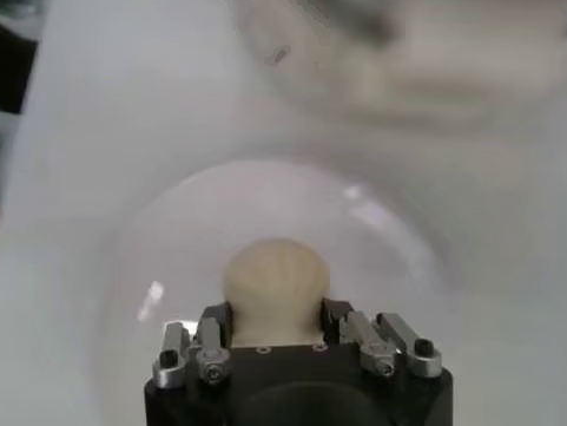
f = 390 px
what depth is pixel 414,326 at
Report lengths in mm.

approximately 372 mm

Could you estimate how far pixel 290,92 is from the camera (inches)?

approximately 15.1 in

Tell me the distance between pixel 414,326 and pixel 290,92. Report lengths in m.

approximately 0.253 m

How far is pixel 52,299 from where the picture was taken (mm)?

approximately 332 mm

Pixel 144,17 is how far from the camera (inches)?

approximately 14.5 in

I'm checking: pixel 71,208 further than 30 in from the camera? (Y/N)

N

